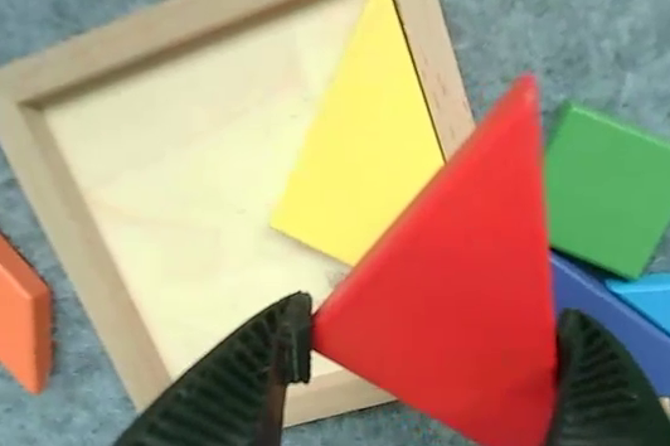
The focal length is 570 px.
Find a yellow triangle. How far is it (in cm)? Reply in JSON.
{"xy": [360, 150], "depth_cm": 14.2}
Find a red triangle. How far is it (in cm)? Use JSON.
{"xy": [455, 296], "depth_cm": 10.7}
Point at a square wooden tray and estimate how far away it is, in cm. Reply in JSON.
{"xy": [85, 270], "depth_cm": 16.7}
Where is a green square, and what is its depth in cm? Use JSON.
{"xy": [618, 188], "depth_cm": 13.7}
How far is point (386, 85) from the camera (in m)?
0.137
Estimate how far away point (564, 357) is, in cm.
10.8
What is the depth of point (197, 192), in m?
0.158
